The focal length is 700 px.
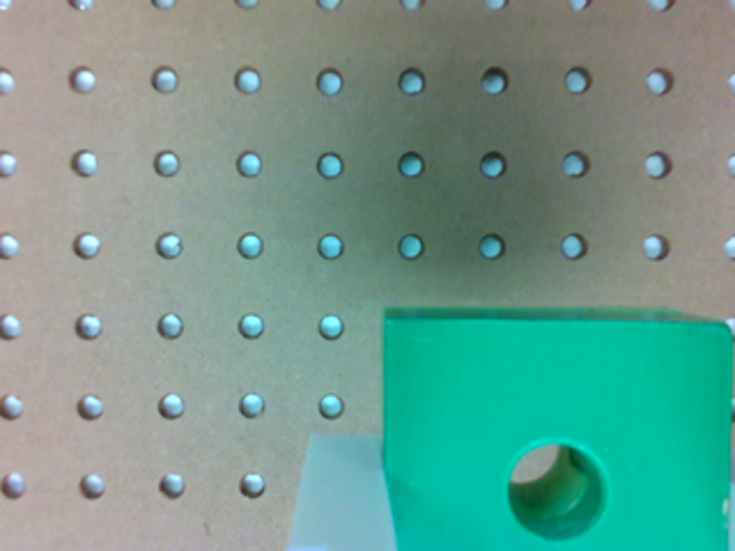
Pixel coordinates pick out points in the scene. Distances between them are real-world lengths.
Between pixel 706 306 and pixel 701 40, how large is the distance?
82 mm

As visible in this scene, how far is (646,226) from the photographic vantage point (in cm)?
22.0

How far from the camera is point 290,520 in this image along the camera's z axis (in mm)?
225

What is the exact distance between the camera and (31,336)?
22.2 centimetres

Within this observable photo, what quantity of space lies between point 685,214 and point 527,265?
51mm

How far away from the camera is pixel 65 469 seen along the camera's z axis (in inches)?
8.85

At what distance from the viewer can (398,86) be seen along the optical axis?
8.56 inches

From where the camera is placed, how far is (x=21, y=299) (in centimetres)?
22.2

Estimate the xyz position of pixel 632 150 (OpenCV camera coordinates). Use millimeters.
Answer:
(81, -38, 218)

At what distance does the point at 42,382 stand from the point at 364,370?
0.101 m

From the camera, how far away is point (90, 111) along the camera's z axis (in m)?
0.218

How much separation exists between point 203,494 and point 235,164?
0.105 meters

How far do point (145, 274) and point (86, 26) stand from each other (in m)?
0.078

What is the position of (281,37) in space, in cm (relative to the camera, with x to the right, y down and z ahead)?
(-2.7, -7.2, 21.7)

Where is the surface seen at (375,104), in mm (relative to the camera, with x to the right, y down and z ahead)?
(2, -52, 218)

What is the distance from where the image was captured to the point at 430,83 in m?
0.217

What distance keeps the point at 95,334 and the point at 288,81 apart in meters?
0.099

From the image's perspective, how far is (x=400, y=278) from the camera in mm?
221
